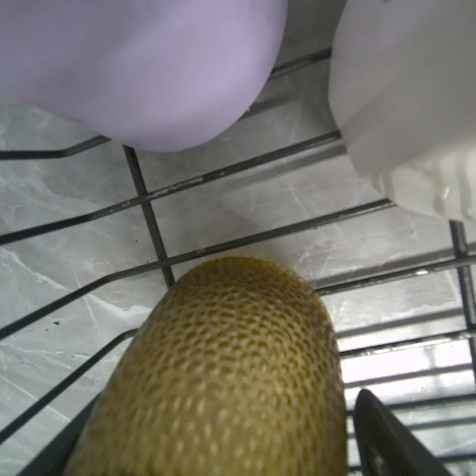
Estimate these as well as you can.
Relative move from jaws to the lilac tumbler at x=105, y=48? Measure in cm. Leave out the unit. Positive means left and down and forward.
+2.1, -9.2, -0.4

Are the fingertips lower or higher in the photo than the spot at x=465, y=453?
higher

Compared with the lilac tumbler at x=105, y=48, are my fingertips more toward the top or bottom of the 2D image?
bottom

